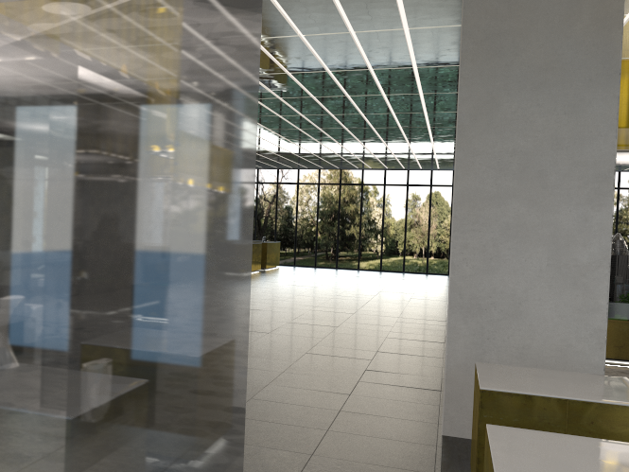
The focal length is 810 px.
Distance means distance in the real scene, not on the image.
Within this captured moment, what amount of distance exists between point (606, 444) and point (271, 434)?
15.0 ft

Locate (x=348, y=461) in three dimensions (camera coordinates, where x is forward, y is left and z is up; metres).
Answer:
(9.12, -0.31, -2.39)

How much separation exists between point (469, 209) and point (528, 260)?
2.81ft

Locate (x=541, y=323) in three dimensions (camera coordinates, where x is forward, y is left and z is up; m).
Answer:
(10.65, -2.47, -1.01)

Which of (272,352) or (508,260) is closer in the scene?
(508,260)

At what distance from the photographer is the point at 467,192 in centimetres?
1075

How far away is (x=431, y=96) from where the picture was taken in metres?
22.7

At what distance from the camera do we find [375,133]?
31.4 m

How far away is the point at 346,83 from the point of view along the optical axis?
20.5 metres

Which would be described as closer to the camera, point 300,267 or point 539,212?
point 539,212

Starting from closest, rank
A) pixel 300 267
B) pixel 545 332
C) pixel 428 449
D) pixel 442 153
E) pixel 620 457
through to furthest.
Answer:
pixel 620 457 → pixel 428 449 → pixel 545 332 → pixel 442 153 → pixel 300 267

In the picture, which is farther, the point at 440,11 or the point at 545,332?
the point at 440,11

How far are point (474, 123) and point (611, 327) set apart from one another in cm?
918

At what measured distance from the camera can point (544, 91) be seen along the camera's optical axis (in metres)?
10.6

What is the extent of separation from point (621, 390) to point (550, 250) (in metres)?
2.68

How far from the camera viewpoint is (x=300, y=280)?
3825 centimetres

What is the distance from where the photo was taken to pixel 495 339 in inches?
422

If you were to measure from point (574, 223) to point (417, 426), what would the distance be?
10.0 feet

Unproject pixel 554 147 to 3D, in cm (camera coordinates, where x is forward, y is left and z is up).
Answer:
(1062, -260, 102)

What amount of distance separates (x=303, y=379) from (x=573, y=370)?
4319mm

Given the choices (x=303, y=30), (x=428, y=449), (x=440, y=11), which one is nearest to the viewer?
(x=428, y=449)

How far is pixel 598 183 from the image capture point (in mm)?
10563

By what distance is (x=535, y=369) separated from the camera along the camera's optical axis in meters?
9.04
